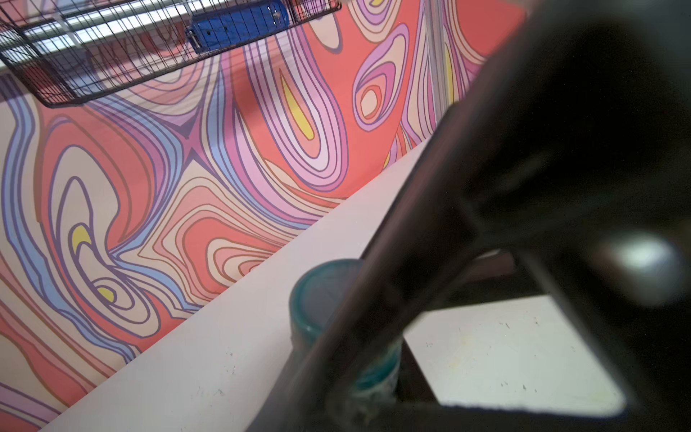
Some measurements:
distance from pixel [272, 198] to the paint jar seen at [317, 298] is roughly 518 millimetres
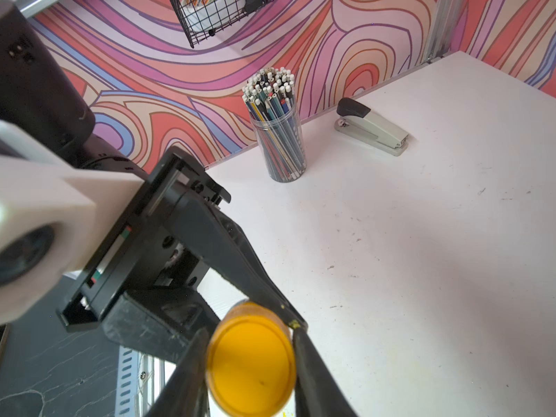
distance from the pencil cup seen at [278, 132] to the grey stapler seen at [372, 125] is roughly 191 millimetres
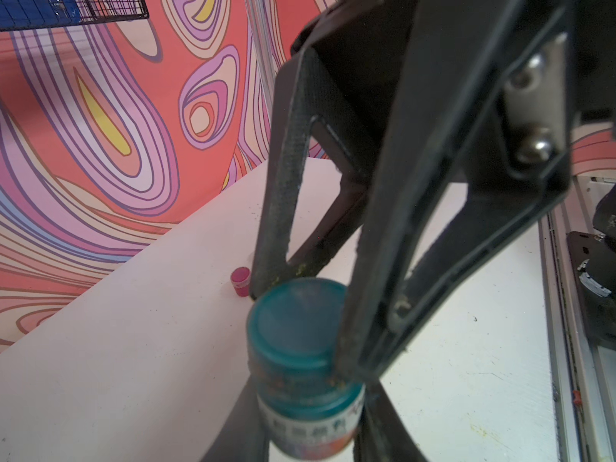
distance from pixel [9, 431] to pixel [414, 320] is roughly 516 millimetres
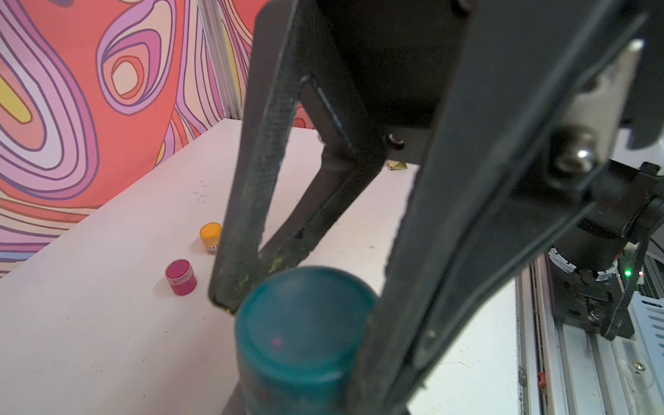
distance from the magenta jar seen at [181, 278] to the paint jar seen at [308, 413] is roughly 399 millimetres
